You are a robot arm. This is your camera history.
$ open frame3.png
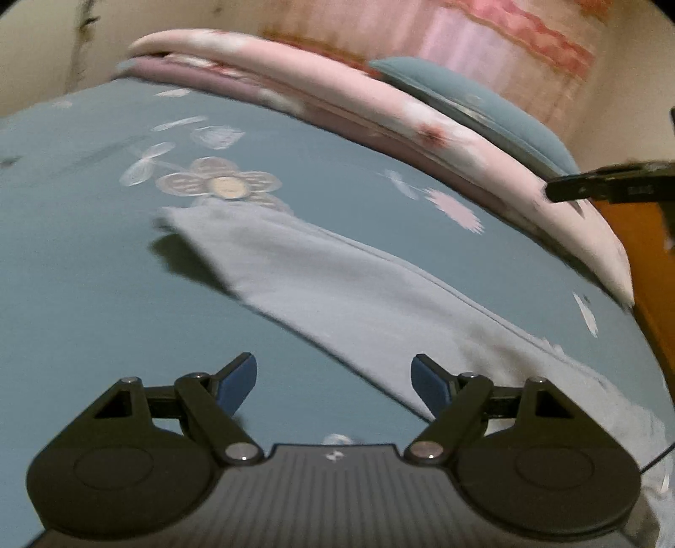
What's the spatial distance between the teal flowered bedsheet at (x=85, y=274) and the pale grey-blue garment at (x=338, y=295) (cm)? 24.0 cm
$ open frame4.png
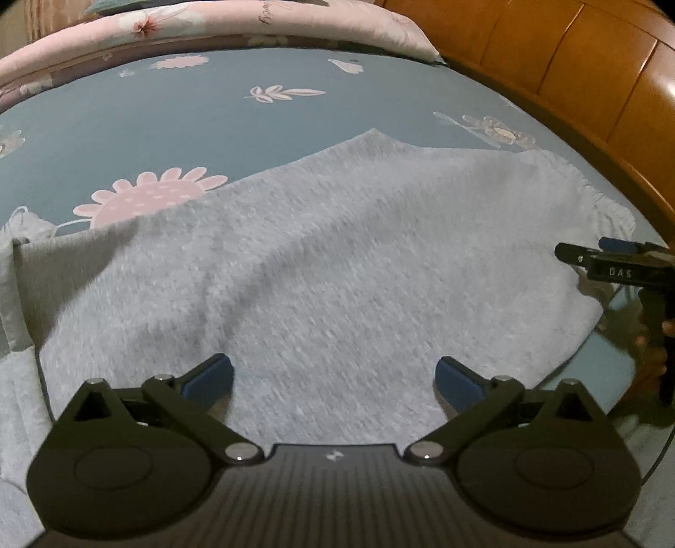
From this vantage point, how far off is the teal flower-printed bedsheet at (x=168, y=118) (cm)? 31.7 cm
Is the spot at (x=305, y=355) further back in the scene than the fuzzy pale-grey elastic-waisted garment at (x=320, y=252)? no
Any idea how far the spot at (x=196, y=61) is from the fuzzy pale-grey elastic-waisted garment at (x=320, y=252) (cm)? 67.3 cm
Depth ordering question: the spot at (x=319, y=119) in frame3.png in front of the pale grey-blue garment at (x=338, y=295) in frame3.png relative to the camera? no
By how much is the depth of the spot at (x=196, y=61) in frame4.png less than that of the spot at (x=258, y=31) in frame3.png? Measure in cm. 121.1 cm
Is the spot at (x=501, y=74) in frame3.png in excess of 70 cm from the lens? yes
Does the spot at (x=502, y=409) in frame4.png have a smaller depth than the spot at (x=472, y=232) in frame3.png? yes
